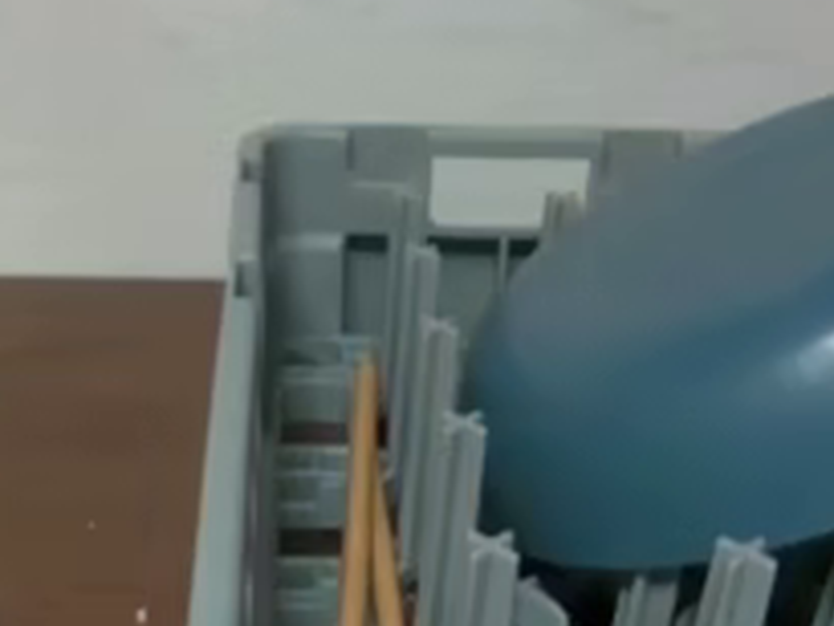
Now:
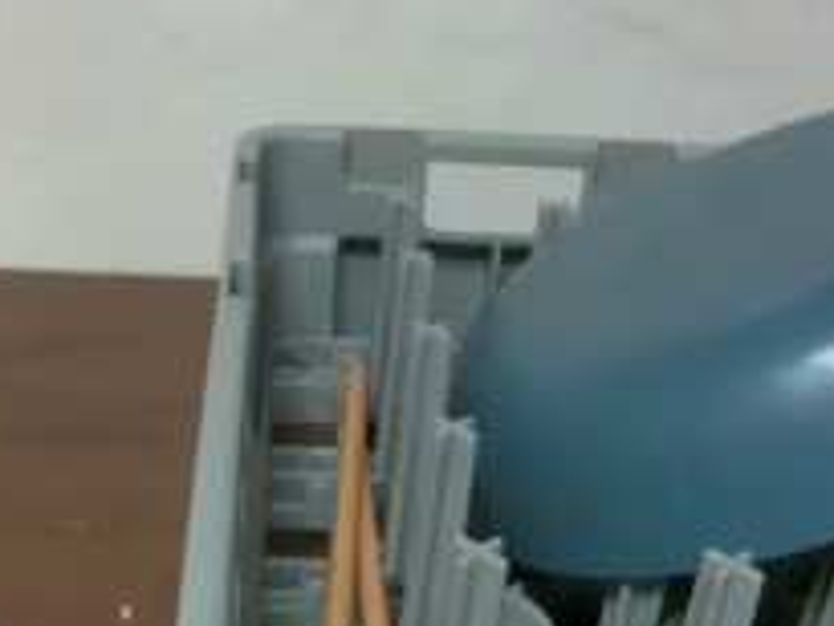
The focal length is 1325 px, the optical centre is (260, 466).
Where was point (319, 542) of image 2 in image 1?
[332, 540]
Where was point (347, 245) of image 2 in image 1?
[354, 243]
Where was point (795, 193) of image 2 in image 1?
[800, 177]
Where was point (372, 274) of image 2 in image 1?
[379, 271]
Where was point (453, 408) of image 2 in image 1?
[462, 403]
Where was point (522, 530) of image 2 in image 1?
[533, 523]
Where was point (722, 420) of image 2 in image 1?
[731, 408]
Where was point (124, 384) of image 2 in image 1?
[134, 387]
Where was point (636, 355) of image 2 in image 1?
[644, 345]
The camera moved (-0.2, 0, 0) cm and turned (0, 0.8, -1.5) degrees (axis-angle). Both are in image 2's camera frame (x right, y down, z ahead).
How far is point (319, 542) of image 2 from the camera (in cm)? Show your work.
Match in image 1: (332, 540)
Lens distortion: small
Corrected for the turn = (332, 540) rotated by (0, -0.8, 1.5) degrees = (311, 542)
Parallax in x = 311 − 319 = -8 px, too small to triangulate
Depth ≈ 41.8 cm
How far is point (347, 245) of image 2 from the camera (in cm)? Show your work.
Match in image 1: (354, 243)
Lens distortion: small
Corrected for the turn = (354, 243) rotated by (0, -0.8, 1.5) degrees = (341, 245)
Parallax in x = 341 − 347 = -6 px, too small to triangulate
Depth ≈ 50.6 cm
